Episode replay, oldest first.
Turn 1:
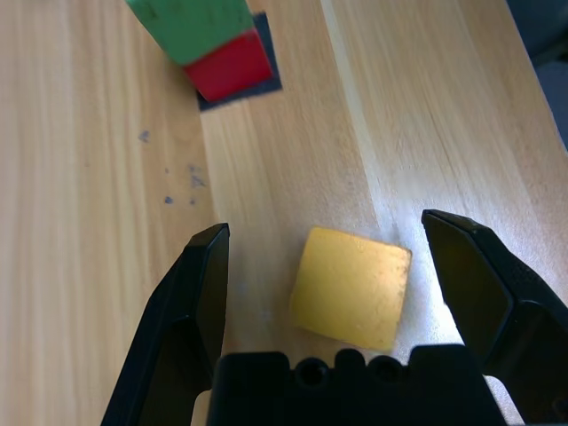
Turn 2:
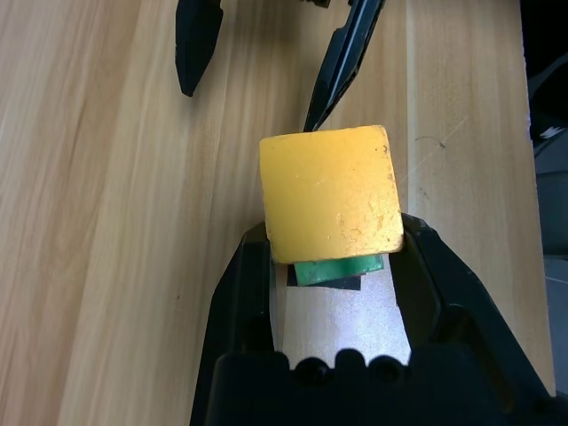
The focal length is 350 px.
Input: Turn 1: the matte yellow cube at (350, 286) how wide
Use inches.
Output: That'd be about 1.6 in.
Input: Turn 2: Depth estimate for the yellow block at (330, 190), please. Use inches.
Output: Depth: 4.4 in.
